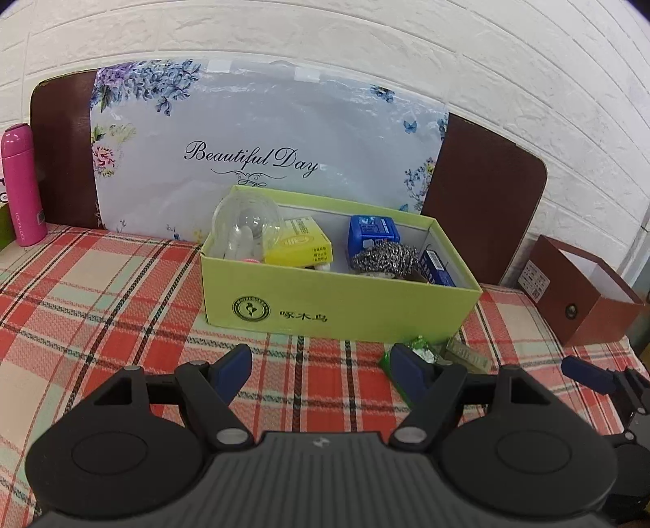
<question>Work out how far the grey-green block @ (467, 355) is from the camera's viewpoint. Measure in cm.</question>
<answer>30.1 centimetres</answer>
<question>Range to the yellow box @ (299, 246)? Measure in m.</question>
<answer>0.290 metres</answer>
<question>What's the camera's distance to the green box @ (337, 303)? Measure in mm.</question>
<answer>277 millimetres</answer>
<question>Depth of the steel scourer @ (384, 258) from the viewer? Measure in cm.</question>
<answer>32.5 centimetres</answer>
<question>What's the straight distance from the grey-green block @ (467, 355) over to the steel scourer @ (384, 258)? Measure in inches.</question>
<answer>5.8 inches</answer>
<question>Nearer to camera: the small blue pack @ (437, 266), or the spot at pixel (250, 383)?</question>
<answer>the spot at pixel (250, 383)</answer>
